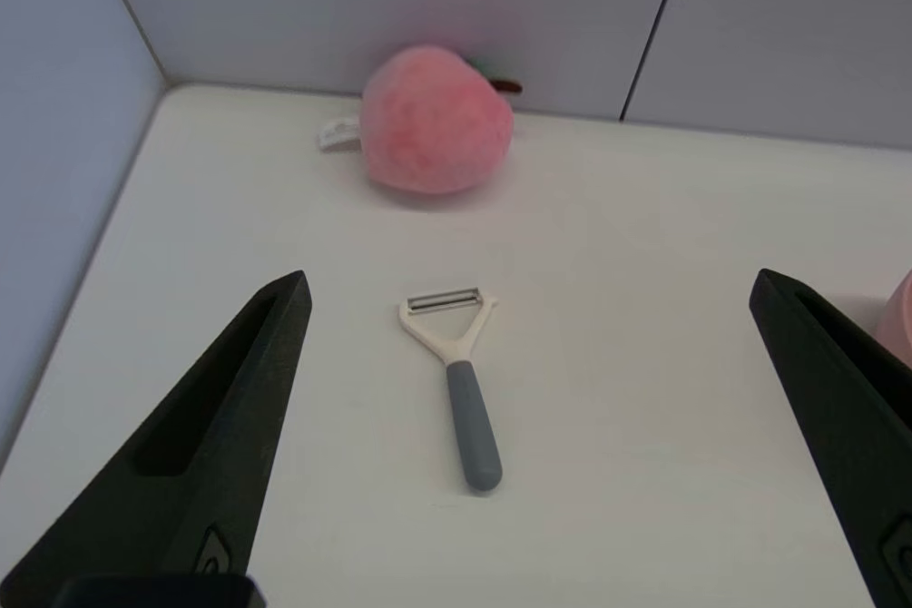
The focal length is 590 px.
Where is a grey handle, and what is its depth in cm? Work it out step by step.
Position in the image: (471, 419)
Edges: (459, 361), (487, 490)
Span in pixels = √((487 − 459)² + (490 − 361)²) = 132 px
Actual span ≈ 8.8 cm
Distance from the camera = focal length × actual span ÷ span in pixels = 590 × 8.8 ÷ 132 = 39.3 cm
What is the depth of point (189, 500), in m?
0.07
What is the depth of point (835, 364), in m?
0.09
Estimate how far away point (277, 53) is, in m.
0.49
